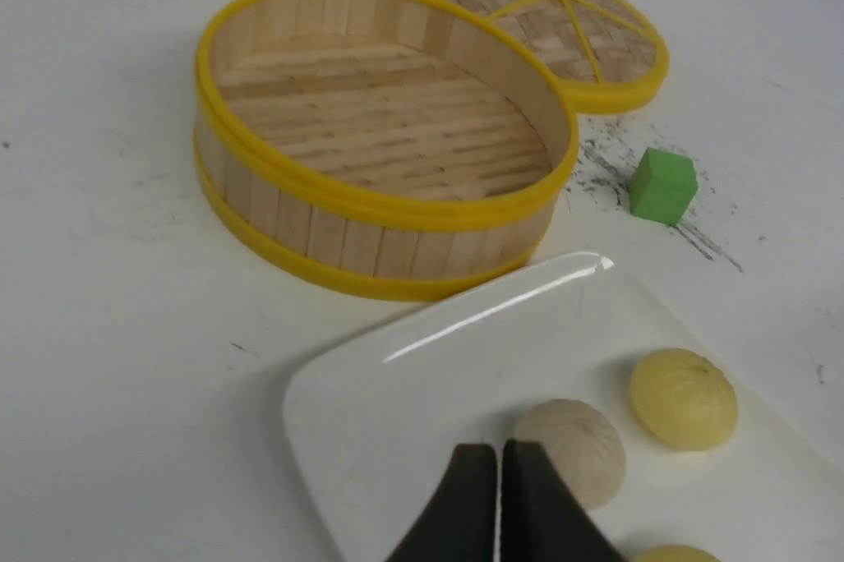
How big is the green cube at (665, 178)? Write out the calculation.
True size ≈ 4.7 cm
Endpoints: (654, 220), (672, 153)
Apparent size = sqrt((672 - 654)^2 + (220 - 153)^2) = 69 px
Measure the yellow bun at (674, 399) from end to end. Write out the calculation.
True size ≈ 5.0 cm
Endpoints: (631, 399), (735, 399)
Apparent size = 735 - 631 = 104 px
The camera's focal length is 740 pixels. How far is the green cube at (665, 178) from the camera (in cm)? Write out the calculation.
Depth = focal length * true size / apparent size = 740 * 4.7 / 69 = 50.4 cm
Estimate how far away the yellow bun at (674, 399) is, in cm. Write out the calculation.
Depth = focal length * true size / apparent size = 740 * 5.0 / 104 = 35.6 cm
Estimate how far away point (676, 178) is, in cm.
49.6
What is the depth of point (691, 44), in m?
0.720
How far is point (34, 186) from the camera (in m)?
0.392
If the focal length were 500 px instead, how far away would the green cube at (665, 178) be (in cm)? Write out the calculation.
Depth = focal length * true size / apparent size = 500 * 4.7 / 69 = 34.1 cm
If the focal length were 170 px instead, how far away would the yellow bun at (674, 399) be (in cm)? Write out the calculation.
Depth = focal length * true size / apparent size = 170 * 5.0 / 104 = 8.2 cm
